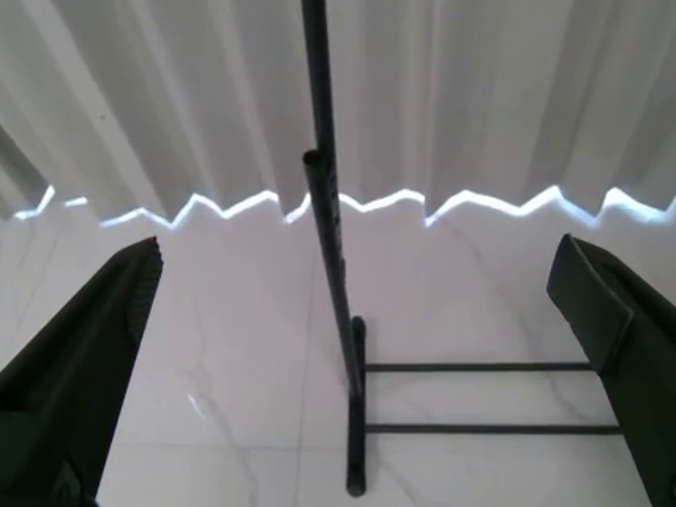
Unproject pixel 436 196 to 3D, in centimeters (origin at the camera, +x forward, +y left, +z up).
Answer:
(136.8, -25.8, 14.8)

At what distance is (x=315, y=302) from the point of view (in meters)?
1.269

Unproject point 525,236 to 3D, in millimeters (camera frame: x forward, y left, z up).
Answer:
(1340, -478, 43)

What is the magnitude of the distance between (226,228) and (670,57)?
108.4cm

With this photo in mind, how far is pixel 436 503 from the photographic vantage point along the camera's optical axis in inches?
39.17

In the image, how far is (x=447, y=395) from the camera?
111.8cm

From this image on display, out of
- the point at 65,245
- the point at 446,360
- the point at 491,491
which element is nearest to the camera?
the point at 491,491

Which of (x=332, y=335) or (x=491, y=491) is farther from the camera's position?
(x=332, y=335)

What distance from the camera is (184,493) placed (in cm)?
102.7

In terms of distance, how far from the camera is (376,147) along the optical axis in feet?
4.195

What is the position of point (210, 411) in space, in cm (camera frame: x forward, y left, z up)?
(112.4, 28.2, -35.2)

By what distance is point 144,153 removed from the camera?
1286mm

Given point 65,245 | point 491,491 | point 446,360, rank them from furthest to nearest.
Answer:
point 65,245 > point 446,360 > point 491,491

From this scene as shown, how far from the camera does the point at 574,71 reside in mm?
1109

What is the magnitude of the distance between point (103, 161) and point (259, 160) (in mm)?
417

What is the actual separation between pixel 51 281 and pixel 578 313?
1436mm

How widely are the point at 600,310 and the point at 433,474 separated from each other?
94.2 centimetres

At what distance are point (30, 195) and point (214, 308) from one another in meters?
0.684

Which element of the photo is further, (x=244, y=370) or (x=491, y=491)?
(x=244, y=370)

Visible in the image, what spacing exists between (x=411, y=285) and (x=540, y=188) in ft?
1.414

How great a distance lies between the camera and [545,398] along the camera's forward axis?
1.101m

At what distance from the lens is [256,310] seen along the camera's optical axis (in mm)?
1264

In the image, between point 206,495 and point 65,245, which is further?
point 65,245
